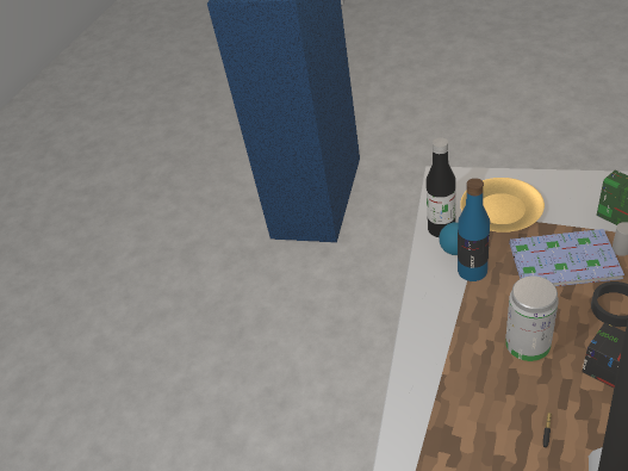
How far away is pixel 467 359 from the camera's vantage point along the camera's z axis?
123.3 cm

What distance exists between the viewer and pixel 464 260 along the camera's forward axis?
1335mm

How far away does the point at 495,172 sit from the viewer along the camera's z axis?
1.60 meters

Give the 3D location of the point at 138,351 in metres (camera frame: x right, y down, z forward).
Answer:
(-0.554, 0.366, 2.159)

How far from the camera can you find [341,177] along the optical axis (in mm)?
2392

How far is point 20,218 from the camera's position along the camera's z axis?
2.74m

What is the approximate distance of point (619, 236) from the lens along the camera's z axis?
1.33 metres

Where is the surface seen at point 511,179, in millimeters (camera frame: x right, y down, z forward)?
(448, -127, 1540)

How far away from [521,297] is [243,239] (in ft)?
4.81

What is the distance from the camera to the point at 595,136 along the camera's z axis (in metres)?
2.59

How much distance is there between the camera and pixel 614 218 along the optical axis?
4.637ft

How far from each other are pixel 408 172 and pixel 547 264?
128.5 centimetres

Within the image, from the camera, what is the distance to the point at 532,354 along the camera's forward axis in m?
1.19

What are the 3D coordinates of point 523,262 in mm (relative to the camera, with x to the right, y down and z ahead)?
(423, 55, 1364)
